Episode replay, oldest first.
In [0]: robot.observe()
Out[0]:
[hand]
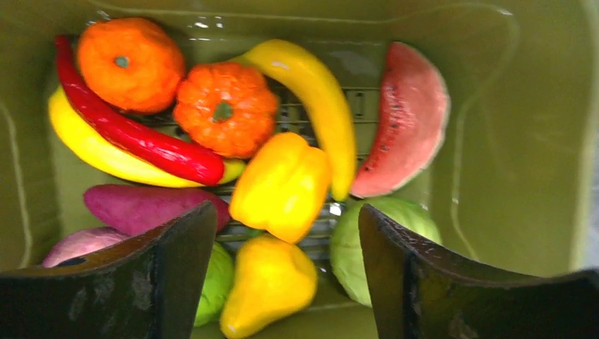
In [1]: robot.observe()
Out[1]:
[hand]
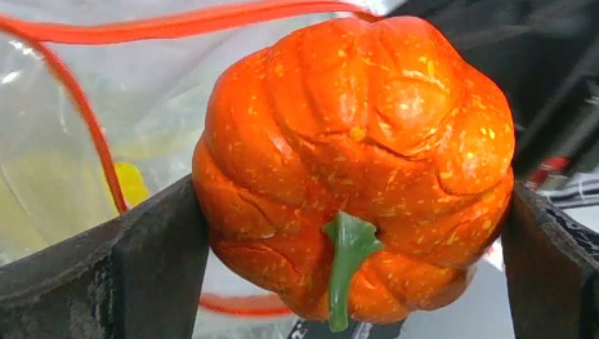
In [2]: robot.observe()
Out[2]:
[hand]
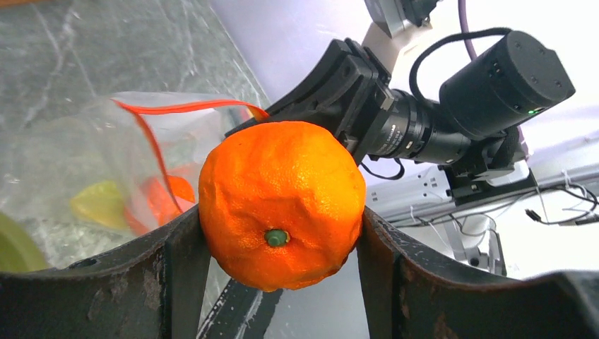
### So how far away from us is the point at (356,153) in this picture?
The camera is 23.3 cm from the point at (356,153).

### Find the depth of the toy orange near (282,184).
Roughly 10.1 cm.

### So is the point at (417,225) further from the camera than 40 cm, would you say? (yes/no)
yes

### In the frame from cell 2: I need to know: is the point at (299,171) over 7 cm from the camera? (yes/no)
yes

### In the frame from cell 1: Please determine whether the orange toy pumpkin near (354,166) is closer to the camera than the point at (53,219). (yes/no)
yes

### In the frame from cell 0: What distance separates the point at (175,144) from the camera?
Depth: 22.2 cm.

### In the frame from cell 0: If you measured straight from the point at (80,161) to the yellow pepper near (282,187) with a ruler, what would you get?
Straight line: 17.9 cm.

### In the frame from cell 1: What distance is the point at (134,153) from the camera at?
Depth: 41.7 cm.

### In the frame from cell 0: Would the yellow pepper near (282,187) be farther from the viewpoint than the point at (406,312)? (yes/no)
yes

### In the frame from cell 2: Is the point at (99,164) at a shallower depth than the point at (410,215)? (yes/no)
yes

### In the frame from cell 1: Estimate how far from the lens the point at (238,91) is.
The depth is 11.8 cm.

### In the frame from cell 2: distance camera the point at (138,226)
Looks like 40.7 cm.

